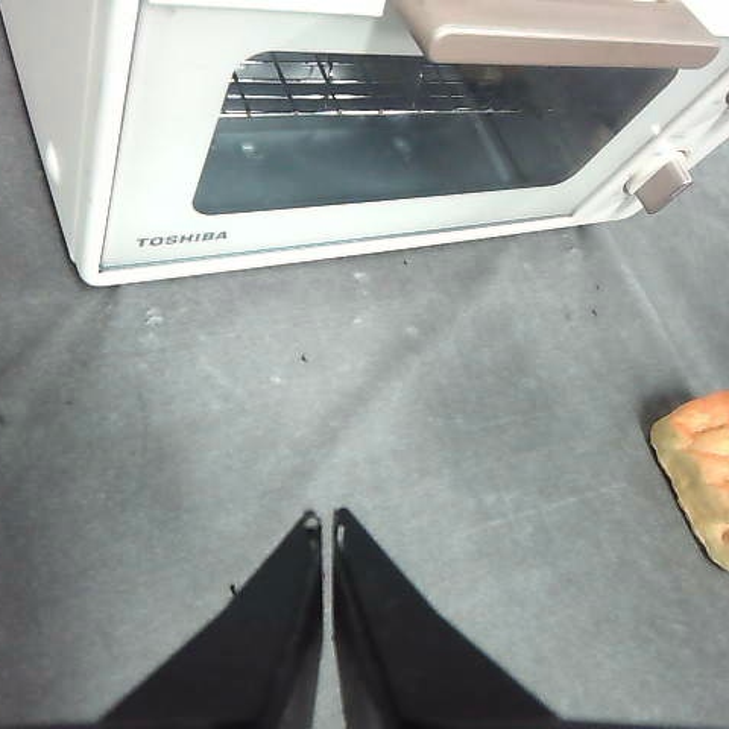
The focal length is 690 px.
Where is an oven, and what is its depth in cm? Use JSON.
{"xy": [471, 152], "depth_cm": 45.6}
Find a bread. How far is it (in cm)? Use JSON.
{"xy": [710, 451], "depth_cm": 39.5}
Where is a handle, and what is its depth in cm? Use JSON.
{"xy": [612, 34], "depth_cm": 23.2}
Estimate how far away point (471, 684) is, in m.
0.070
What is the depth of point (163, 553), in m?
0.295
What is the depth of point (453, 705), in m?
0.067
